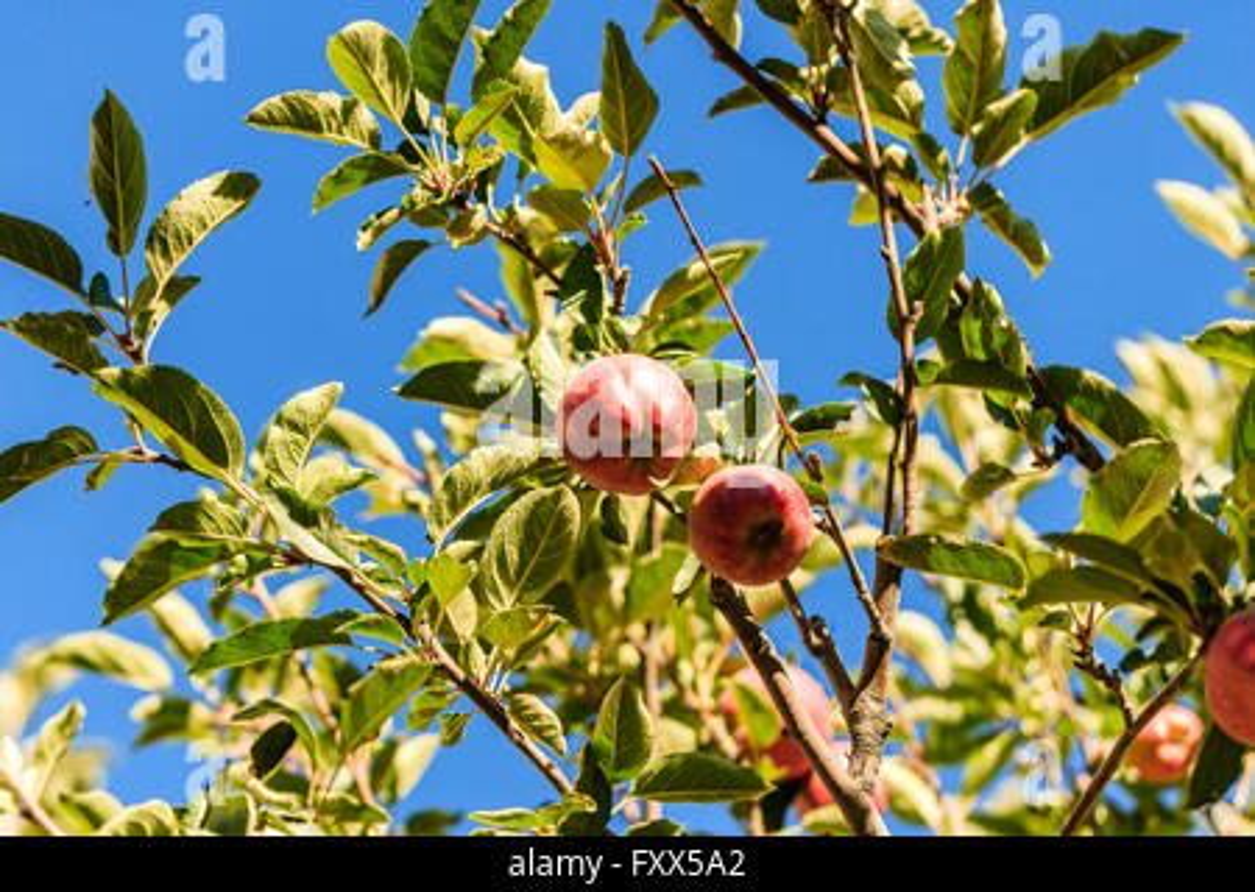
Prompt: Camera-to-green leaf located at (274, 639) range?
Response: 986mm

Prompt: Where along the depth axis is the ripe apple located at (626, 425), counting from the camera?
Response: 965mm

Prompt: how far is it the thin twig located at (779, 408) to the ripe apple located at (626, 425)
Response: 82mm

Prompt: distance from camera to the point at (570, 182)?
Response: 1044mm

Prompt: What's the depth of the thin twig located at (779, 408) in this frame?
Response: 930mm

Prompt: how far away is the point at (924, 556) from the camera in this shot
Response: 924mm

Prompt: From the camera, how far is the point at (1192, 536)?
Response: 852mm

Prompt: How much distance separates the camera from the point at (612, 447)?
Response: 972mm

